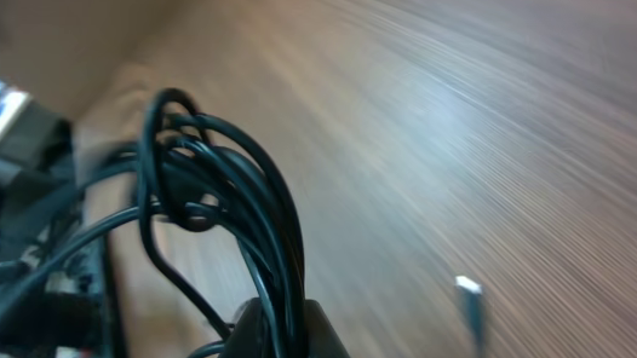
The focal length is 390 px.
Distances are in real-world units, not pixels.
Query: So how far is the spot at (x=137, y=127) from the spot at (x=487, y=171)? Use a full sentence.
Result: The distance separating the spot at (x=137, y=127) and the spot at (x=487, y=171) is roughly 57.4 cm.
Query: If I'm looking through this camera, how far away is the spot at (x=396, y=24)? Use a full sentence.
Result: Seen from the camera, the spot at (x=396, y=24) lies at a depth of 40.8 cm.
Query: For the spot at (x=382, y=159) and the spot at (x=487, y=171), whose distance to the camera is larger? Use a full sentence.
Result: In this photo, of the spot at (x=382, y=159) and the spot at (x=487, y=171), the more distant one is the spot at (x=382, y=159).
Query: Tell me the distance between the spot at (x=515, y=182) and the spot at (x=396, y=24). Reply in plain English.
Result: Straight-line distance, the spot at (x=515, y=182) to the spot at (x=396, y=24): 20.9 cm.
